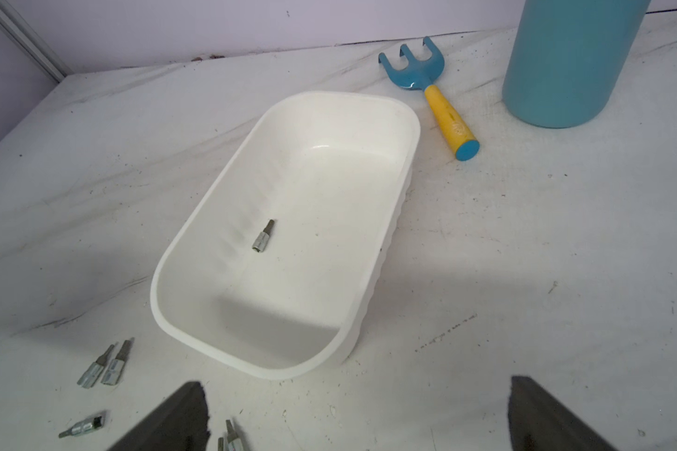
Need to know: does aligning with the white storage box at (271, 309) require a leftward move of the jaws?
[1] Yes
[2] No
[1] Yes
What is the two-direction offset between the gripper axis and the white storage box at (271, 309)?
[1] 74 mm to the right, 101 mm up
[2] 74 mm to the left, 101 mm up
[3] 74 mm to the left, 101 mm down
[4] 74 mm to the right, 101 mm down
[3] 74 mm to the left, 101 mm down
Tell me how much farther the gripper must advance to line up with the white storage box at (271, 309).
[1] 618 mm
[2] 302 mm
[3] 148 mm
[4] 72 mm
[3] 148 mm
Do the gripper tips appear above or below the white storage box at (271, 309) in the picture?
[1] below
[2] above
[1] below
